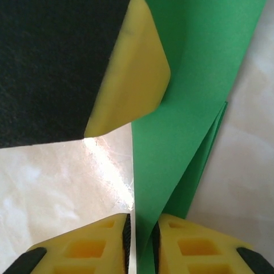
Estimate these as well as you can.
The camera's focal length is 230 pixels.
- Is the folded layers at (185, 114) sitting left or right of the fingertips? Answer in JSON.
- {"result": "right"}
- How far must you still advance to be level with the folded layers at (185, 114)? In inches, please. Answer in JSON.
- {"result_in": 0.6}
